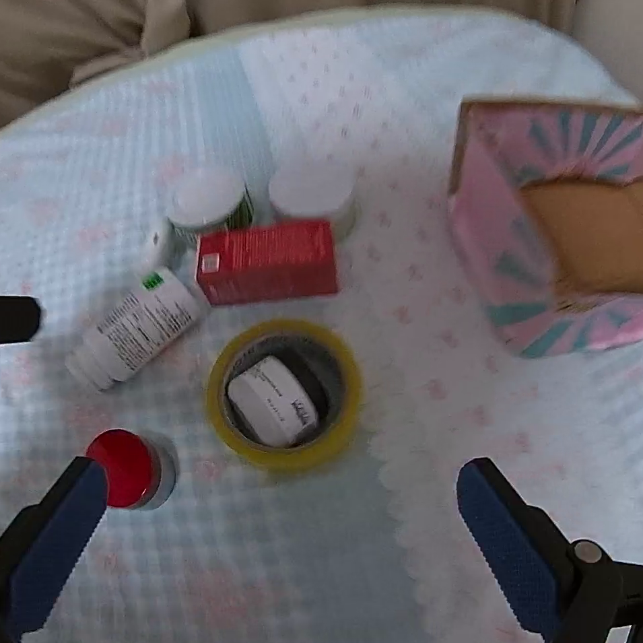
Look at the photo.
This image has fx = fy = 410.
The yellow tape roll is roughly 94 mm across.
